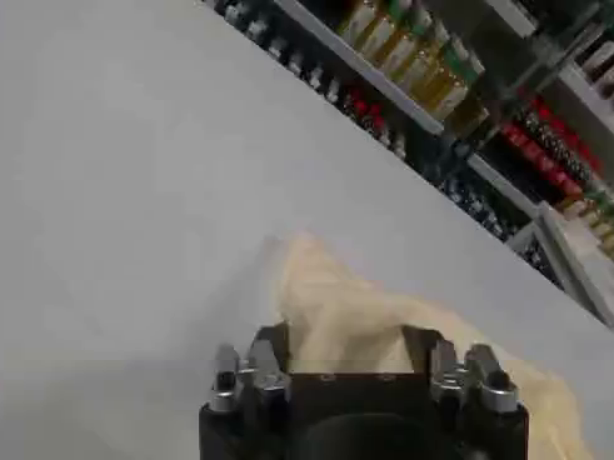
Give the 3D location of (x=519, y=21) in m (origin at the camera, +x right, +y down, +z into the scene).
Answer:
(0.595, -0.583, 1.128)

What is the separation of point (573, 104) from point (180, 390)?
1747 mm

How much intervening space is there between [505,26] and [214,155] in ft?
4.58

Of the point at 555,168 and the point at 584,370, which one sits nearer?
the point at 584,370

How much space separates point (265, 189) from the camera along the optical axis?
313 millimetres

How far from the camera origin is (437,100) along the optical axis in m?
1.26

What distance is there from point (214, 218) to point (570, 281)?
1.01 metres

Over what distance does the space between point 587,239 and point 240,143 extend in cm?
116.2

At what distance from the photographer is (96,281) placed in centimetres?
18.5

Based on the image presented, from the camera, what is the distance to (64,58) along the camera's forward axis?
26.8cm

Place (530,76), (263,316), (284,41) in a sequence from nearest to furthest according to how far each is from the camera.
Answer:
1. (263,316)
2. (530,76)
3. (284,41)

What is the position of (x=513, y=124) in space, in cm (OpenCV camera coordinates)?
(65.8, -33.7, 128.6)

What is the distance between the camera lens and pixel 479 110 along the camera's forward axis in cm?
119.0

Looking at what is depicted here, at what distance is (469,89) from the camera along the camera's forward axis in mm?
1257

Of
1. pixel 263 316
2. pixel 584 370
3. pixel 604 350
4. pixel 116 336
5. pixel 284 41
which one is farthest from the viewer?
pixel 284 41

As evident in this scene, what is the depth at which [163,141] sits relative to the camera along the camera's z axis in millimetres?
276

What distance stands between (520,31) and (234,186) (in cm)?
120.7

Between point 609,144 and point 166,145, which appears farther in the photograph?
point 609,144

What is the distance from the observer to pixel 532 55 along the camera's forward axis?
1103 mm

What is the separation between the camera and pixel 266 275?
0.25m

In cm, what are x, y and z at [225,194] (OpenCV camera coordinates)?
(-5.4, -2.4, 28.0)

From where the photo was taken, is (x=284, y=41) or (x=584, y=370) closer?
(x=584, y=370)

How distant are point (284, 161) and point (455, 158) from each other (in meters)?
1.02
